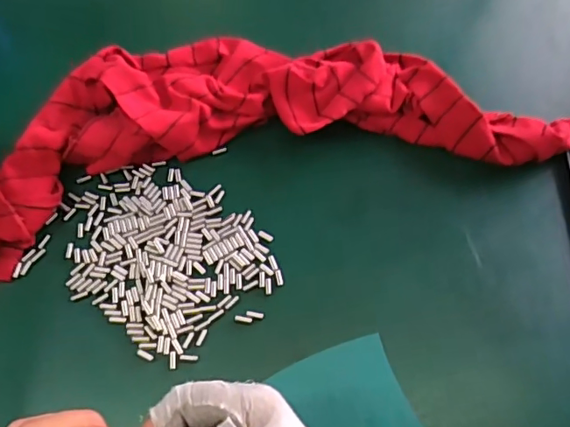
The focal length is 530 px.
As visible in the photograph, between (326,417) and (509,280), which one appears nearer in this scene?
(326,417)

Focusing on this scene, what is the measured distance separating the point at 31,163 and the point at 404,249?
12.70 inches

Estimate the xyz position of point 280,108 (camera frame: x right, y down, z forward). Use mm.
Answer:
(-4, -94, 473)

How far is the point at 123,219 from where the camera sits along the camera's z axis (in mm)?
451

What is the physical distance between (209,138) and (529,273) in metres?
0.29

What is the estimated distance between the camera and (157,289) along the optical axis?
0.42 m

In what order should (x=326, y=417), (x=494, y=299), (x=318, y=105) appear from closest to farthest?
(x=326, y=417) → (x=494, y=299) → (x=318, y=105)

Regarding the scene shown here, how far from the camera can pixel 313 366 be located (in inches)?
15.56

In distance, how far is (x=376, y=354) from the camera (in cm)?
40.3

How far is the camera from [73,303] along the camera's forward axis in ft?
1.37

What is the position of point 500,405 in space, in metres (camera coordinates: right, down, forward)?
(0.156, 0.139, 0.389)

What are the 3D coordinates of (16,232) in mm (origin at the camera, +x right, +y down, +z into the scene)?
(-221, 15, 432)

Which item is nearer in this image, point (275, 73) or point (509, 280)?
point (509, 280)

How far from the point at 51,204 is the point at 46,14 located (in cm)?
34.3

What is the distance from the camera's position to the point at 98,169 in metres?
0.47

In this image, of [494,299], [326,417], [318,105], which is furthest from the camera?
[318,105]

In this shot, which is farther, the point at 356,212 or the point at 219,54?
the point at 219,54

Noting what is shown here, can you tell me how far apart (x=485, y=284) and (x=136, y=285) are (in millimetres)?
279

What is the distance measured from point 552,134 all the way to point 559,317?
0.15 m

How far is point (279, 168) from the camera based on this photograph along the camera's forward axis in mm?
476

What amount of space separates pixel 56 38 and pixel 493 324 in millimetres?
608

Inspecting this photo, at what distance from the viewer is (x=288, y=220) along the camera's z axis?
45.0 centimetres

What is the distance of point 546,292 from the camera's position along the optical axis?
0.42 metres
